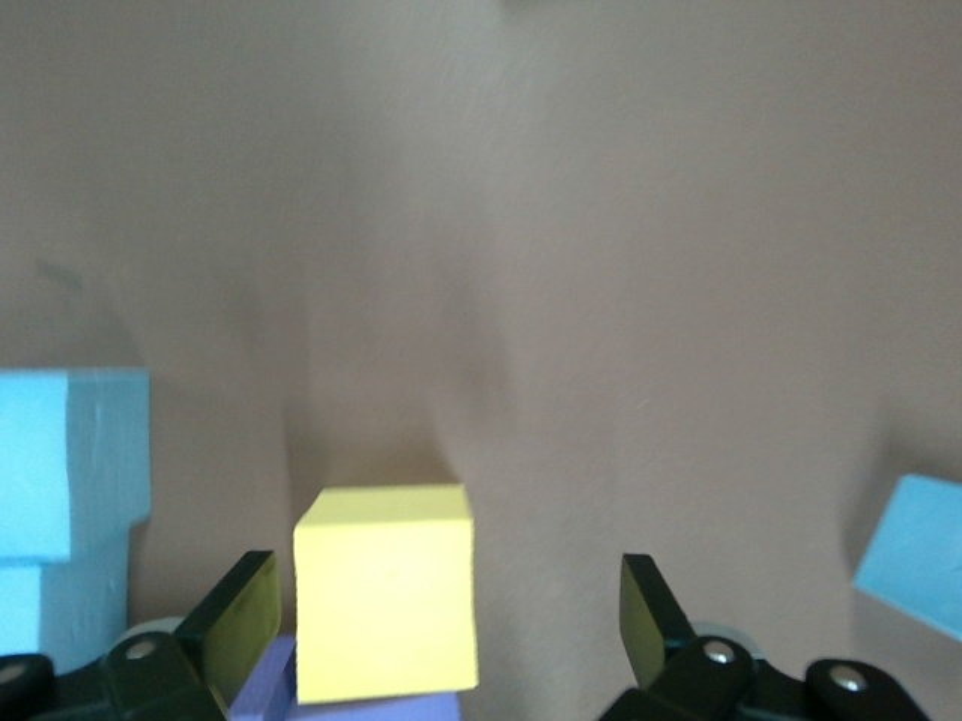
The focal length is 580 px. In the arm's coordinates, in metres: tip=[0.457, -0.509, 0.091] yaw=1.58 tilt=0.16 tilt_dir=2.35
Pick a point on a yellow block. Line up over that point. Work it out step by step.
Yellow block: at (382, 555)
Where the gripper would land: (444, 550)
Offset right in the image: about -0.021 m
Offset up in the image: about -0.001 m
Image right, in the arm's axes = (cos(yaw), sin(yaw)) = (cos(1.58), sin(1.58)) = (-0.009, 1.000)
Image up, in the arm's axes = (-sin(yaw), cos(yaw)) = (-1.000, -0.009)
Move = offset right * image right + offset up * image up = -0.021 * (-0.009, 1.000) + (-0.001) * (-1.000, -0.009) = (0.001, -0.021) m
New position = tip + move = (0.457, -0.509) + (0.001, -0.021) = (0.458, -0.530) m
Length of the move = sqrt(0.001^2 + (-0.021)^2) = 0.021 m
Lined up before moving (within 0.02 m)? 0.021 >= 0.02, so no
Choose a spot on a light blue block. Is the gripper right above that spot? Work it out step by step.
Light blue block: at (910, 570)
Where the gripper would land: (444, 550)
Offset right in the image: about 0.208 m
Offset up in the image: about -0.031 m
Image right, in the arm's axes = (cos(yaw), sin(yaw)) = (cos(1.58), sin(1.58)) = (-0.009, 1.000)
Image up, in the arm's axes = (-sin(yaw), cos(yaw)) = (-1.000, -0.009)
Move = offset right * image right + offset up * image up = 0.208 * (-0.009, 1.000) + (-0.031) * (-1.000, -0.009) = (0.029, 0.208) m
New position = tip + move = (0.457, -0.509) + (0.029, 0.208) = (0.486, -0.301) m
Length of the move = sqrt(0.029^2 + 0.208^2) = 0.210 m
Lined up (within 0.02 m)? 0.210 >= 0.02, so no
